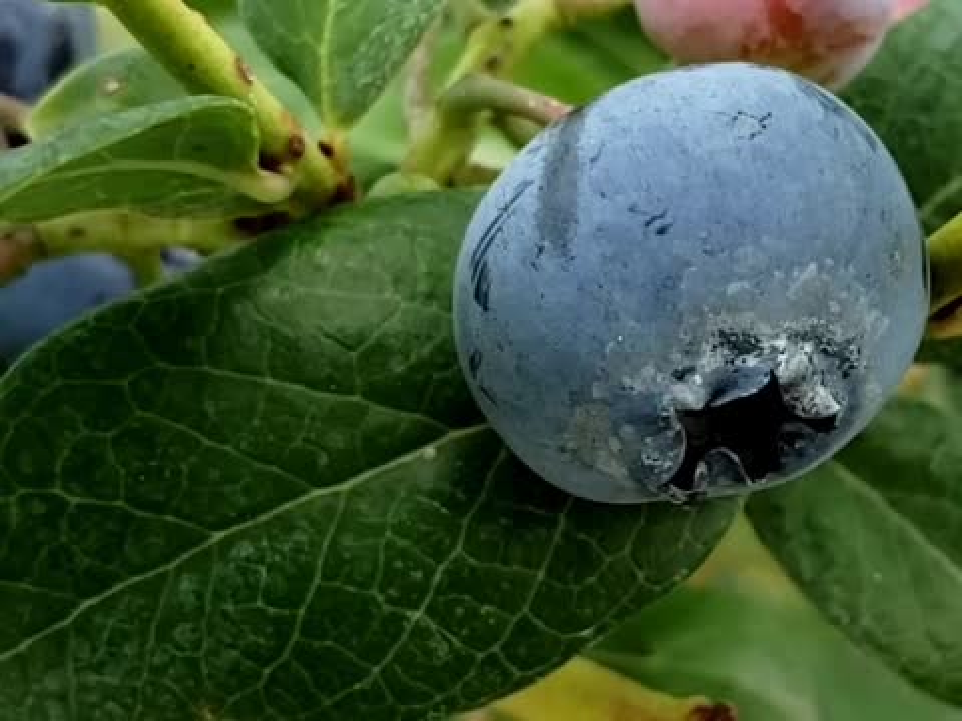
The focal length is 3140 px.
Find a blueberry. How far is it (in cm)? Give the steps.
Pixel: (692, 285)
Endpoints: (475, 393), (904, 185)
Size in the image = sqrt((904 - 475)^2 + (393 - 185)^2) = 477 px
Real size: about 1.6 cm
Depth = focal length * real size / size in the image = 3140 * 1.6 / 477 = 10.5 cm
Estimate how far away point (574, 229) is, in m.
0.105
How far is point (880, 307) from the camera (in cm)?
10.6
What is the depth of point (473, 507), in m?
0.118
